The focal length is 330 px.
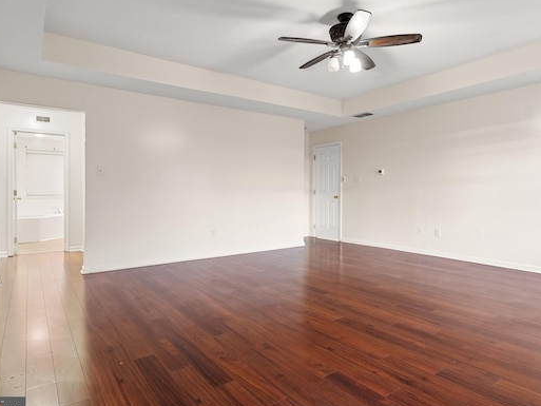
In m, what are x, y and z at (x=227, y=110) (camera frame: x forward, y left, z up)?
(5.58, 0.71, 1.56)

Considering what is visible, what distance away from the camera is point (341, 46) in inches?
127

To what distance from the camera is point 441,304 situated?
3137 mm

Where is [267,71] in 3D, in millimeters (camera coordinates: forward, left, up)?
(4602, 36, 1845)

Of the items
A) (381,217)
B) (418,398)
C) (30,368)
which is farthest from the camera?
(381,217)

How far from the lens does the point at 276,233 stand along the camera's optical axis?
20.6 feet

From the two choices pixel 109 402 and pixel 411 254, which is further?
pixel 411 254

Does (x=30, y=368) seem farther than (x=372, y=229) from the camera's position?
No

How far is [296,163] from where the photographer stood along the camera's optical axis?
650 cm

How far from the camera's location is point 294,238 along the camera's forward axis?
257 inches

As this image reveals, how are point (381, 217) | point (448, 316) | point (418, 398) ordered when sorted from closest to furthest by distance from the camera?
point (418, 398) → point (448, 316) → point (381, 217)

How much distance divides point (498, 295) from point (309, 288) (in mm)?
1974

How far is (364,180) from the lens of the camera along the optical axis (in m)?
6.56

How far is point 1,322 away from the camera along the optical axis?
2.89 meters

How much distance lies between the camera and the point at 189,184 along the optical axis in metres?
5.25

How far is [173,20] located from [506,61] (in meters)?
3.85

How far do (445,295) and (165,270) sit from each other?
348 centimetres

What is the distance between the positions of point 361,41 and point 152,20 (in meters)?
2.04

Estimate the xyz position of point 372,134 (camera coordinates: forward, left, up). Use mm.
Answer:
(6353, -2011, 1345)

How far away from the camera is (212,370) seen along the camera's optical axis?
6.76 ft

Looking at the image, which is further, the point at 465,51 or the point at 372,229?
the point at 372,229

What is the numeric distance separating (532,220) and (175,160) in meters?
5.11

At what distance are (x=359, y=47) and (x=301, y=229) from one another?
12.4 feet
